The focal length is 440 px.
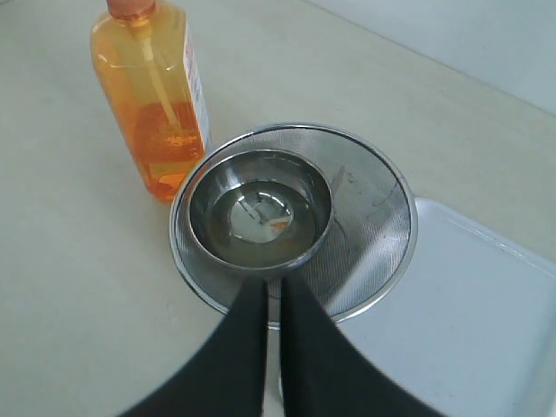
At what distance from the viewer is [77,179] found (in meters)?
0.516

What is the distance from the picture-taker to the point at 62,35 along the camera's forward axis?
0.679 m

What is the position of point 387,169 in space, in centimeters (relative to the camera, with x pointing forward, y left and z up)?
(42.4, -10.5, 3.7)

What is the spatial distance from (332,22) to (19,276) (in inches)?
21.54

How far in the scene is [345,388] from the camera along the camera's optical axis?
6.9 cm

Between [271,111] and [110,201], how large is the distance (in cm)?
22.8

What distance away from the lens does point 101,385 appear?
1.267 ft

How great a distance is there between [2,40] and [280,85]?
443mm

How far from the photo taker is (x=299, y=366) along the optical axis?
7.7 centimetres

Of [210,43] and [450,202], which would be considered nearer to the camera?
[450,202]

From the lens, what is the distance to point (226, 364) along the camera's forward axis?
0.250ft

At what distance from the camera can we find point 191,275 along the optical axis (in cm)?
37.0

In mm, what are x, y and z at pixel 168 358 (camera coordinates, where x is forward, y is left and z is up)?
(398, 96, -131)

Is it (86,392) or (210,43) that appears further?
(210,43)

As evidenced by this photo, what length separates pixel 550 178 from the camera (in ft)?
1.645

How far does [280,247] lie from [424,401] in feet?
0.569

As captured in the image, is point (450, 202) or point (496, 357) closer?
point (496, 357)
